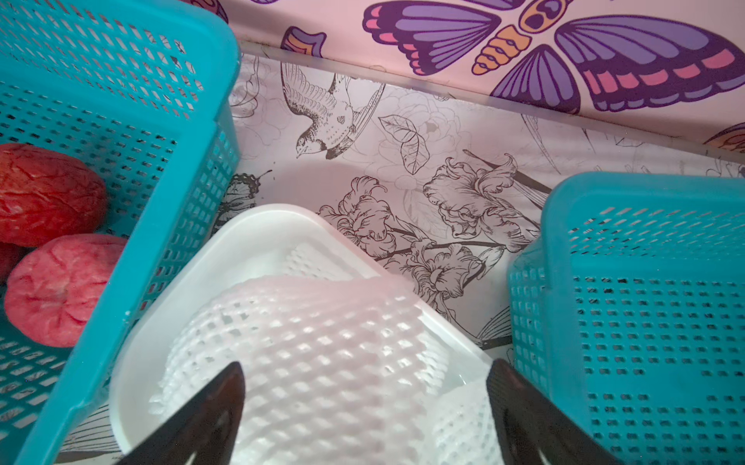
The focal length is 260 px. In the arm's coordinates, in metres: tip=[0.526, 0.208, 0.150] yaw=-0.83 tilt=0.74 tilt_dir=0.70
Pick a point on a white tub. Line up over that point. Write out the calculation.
White tub: at (249, 226)
Spot straight below the gripper: (360, 337)
Gap right in the image ≈ -0.077 m
Gap up in the image ≈ 0.072 m
Image right, in the arm's axes = (cos(yaw), sin(yaw)) = (cos(-0.83), sin(-0.83)) = (0.675, -0.738)
Image up, in the arm's axes = (-sin(yaw), cos(yaw)) = (0.738, 0.675)
Move = gap right * image right + gap up * image up = -0.077 * (0.675, -0.738) + 0.072 * (0.738, 0.675) = (0.001, 0.105) m
Goal = tip + move = (0.526, 0.208) + (0.001, 0.105) = (0.527, 0.313) m
Length of the move = sqrt(0.001^2 + 0.105^2) = 0.105 m
Lined up to begin with (within 0.02 m)? 0.105 >= 0.02, so no
